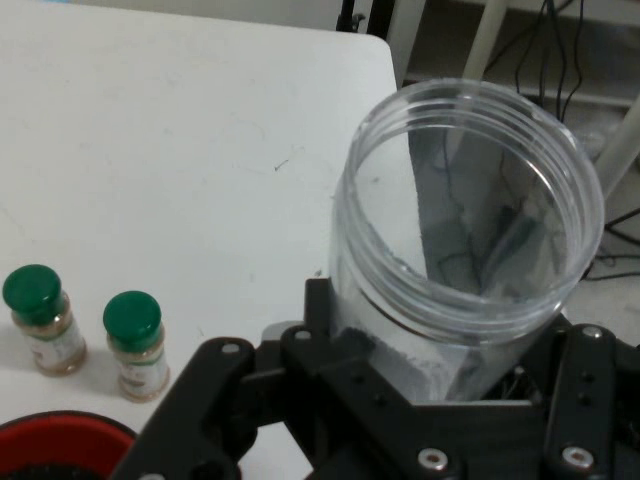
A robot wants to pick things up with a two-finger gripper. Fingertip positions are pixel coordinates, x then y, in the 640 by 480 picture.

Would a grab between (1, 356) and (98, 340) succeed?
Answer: No

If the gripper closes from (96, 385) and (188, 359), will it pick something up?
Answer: No

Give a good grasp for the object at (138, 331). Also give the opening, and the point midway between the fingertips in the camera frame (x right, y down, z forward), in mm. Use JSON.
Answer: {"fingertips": [[90, 347], [180, 326]], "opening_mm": 60, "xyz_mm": [-128, 68, 421]}

